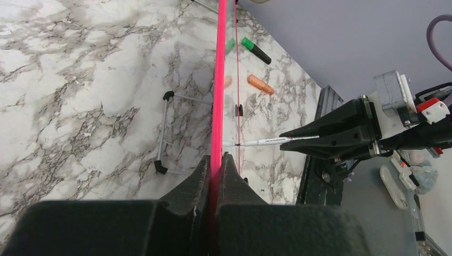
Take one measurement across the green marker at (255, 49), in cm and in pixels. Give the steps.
Physical size ≈ 10.4 cm
Endpoints: (243, 39), (270, 62)
Apparent size = sqrt((270 - 243)^2 + (62 - 39)^2) = 35 px
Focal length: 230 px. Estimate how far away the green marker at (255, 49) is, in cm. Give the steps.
Depth = focal length * physical size / apparent size = 230 * 10.4 / 35 = 68.3 cm
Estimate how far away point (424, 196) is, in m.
0.924
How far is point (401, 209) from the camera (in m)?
0.793
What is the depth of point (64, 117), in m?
0.315
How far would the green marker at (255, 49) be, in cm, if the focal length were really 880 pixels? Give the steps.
Depth = focal length * physical size / apparent size = 880 * 10.4 / 35 = 261.5 cm
